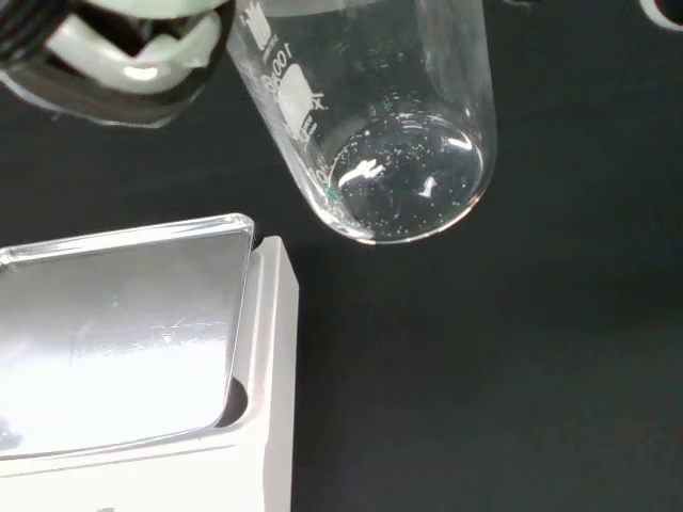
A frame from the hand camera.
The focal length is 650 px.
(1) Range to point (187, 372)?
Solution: Maybe 0.336 meters.
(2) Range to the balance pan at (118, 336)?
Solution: Maybe 0.364 meters.
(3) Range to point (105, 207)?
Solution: Maybe 0.597 meters.
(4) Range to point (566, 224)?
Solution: Maybe 0.462 meters.
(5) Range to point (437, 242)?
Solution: Maybe 0.476 meters.
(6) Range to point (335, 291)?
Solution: Maybe 0.462 meters.
